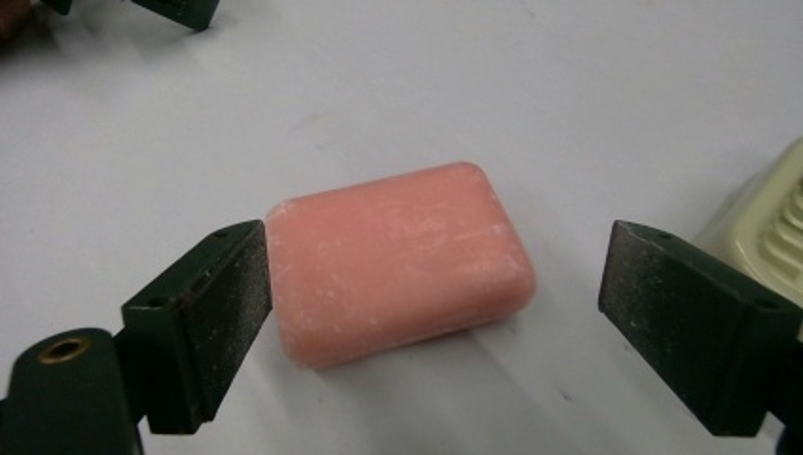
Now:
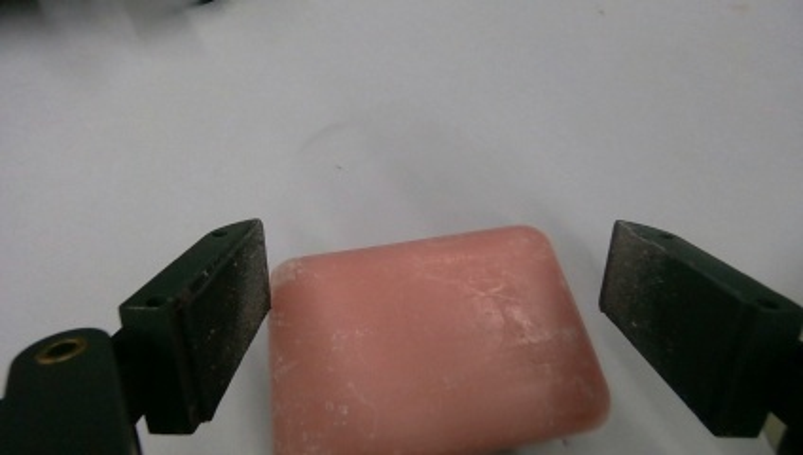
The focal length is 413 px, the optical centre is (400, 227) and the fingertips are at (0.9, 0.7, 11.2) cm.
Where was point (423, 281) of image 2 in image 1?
[385, 204]
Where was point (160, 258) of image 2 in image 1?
[172, 242]
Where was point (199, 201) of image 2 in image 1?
[205, 186]
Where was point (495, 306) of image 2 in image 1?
[441, 215]
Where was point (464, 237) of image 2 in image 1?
[416, 173]
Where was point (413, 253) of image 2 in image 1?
[377, 187]
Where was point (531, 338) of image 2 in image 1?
[469, 233]
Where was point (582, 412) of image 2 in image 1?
[510, 279]
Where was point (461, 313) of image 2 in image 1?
[415, 222]
